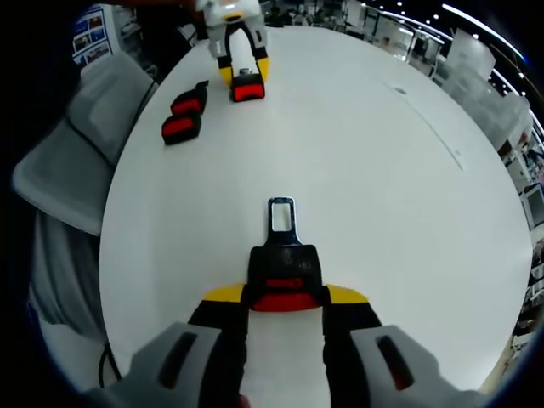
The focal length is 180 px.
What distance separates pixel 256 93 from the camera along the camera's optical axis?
0.23m

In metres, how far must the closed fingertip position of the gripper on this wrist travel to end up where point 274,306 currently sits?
0.02

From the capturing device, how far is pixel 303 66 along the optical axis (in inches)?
12.69

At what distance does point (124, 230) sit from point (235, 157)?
0.16 m

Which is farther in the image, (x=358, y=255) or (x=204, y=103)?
(x=204, y=103)

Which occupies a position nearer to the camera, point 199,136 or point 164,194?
point 164,194

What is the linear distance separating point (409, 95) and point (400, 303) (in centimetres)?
47.8

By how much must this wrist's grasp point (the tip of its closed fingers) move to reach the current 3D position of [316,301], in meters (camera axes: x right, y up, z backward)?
(0.021, 0.002, 0.022)

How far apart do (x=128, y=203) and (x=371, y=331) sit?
0.829 ft

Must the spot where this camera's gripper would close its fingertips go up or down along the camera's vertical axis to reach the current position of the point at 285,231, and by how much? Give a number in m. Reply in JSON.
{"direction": "up", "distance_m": 0.043}

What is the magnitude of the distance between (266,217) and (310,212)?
0.04 meters

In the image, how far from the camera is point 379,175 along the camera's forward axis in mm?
177

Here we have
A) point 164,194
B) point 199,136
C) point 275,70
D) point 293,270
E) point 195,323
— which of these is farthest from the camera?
point 275,70

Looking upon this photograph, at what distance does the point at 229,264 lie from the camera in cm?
13.8

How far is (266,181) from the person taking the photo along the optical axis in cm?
17.3

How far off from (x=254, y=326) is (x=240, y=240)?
7.2cm

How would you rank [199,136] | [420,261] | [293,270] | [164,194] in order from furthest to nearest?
[199,136]
[164,194]
[420,261]
[293,270]

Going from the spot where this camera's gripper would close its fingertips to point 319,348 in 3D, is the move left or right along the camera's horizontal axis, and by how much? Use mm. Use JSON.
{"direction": "right", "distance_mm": 28}

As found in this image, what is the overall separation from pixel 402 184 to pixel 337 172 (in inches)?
3.30

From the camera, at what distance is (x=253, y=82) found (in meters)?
0.22

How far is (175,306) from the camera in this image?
4.71 inches

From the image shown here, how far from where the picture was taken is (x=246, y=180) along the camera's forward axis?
0.569ft

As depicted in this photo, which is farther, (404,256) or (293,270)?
(404,256)

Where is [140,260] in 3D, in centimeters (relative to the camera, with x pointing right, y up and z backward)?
(-13.6, -5.1, -13.6)

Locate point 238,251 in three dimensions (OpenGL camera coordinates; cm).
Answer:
(-3.2, -3.5, -14.3)

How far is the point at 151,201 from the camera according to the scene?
0.17 m

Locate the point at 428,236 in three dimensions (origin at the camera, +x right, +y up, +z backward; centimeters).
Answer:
(16.5, -3.0, -14.3)
